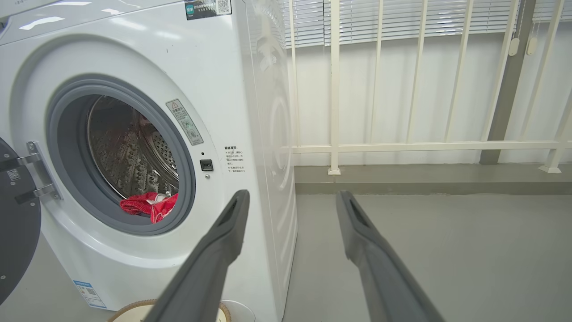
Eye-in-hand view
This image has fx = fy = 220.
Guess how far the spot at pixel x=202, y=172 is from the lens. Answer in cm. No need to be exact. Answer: 39 cm.
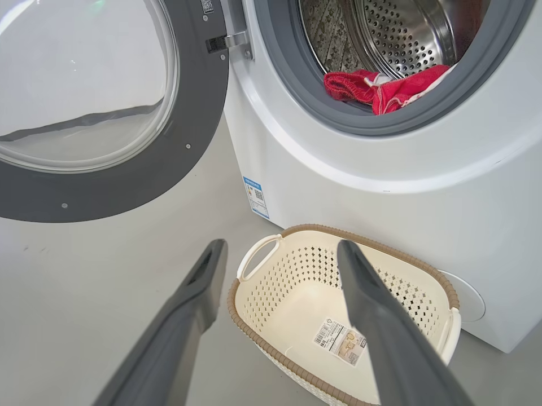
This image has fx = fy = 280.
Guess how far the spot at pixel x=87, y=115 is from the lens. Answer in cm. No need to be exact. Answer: 36 cm.
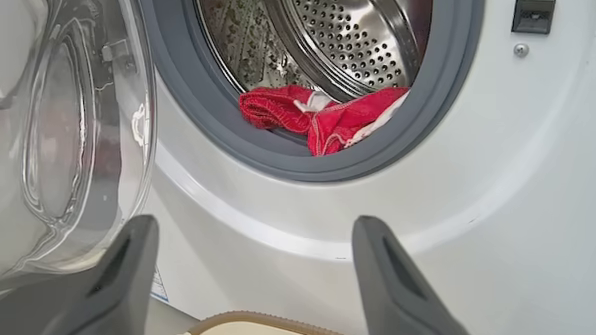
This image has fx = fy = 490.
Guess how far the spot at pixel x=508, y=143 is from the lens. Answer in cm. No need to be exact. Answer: 36 cm.
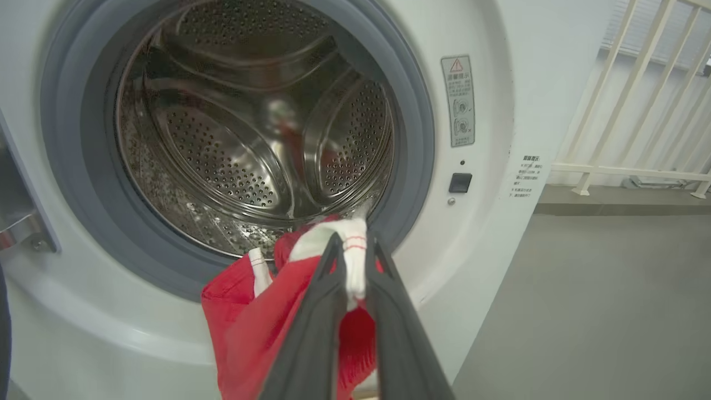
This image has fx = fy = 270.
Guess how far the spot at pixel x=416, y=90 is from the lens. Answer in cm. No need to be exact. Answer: 22 cm.
